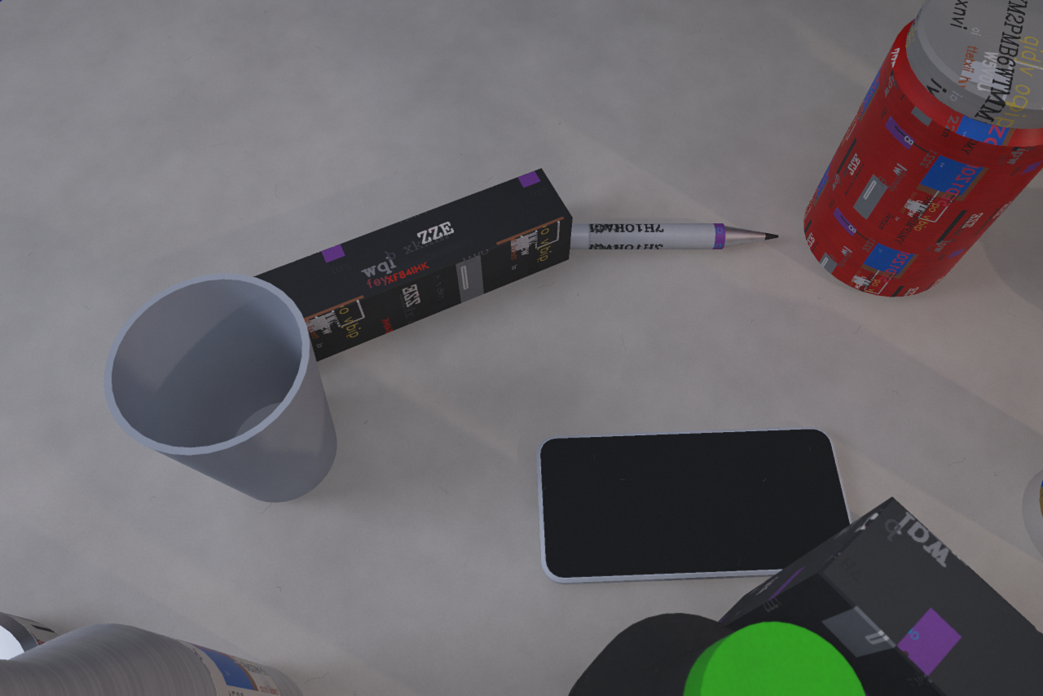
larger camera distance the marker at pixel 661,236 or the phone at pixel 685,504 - The marker.
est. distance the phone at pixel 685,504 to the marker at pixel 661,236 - 158 mm.
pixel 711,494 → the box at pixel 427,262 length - 189 mm.
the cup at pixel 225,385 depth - 379 mm.
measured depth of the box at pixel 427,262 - 405 mm.
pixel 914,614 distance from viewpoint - 204 mm.
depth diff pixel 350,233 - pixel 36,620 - 103 mm.
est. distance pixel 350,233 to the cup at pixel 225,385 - 131 mm.
